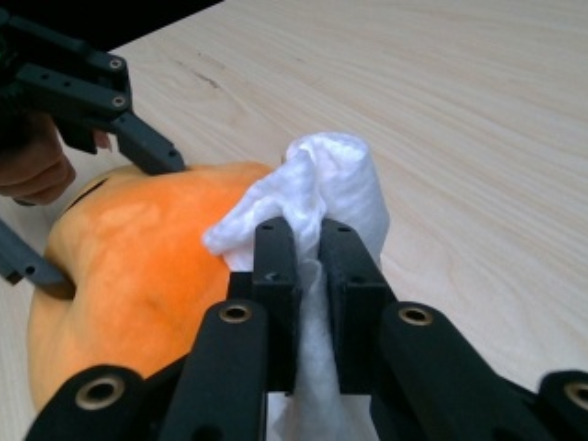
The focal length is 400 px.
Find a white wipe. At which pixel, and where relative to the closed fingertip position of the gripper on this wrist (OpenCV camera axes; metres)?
(324,184), offset (0.009, -0.017, 0.007)

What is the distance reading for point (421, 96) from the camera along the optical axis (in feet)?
1.049

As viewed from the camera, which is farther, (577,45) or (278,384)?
(577,45)

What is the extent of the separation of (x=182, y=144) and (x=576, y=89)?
29.4 centimetres

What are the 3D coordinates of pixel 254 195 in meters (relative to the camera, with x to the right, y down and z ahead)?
(-0.011, -0.007, 0.112)

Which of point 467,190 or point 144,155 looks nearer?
point 144,155

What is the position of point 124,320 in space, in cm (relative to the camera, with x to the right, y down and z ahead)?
(-4.3, 2.5, 9.7)

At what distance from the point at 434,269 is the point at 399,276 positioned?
18mm

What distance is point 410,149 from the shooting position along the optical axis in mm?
279

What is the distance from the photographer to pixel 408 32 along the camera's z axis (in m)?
0.398

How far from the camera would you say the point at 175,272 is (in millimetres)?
106

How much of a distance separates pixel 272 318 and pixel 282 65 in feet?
1.174

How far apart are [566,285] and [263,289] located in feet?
0.605

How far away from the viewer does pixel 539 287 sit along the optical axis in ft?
0.654

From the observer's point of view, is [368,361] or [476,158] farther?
[476,158]

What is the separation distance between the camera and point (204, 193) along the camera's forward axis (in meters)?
0.126

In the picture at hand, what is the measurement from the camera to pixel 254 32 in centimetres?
45.4

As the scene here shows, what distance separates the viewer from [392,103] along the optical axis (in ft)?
1.046
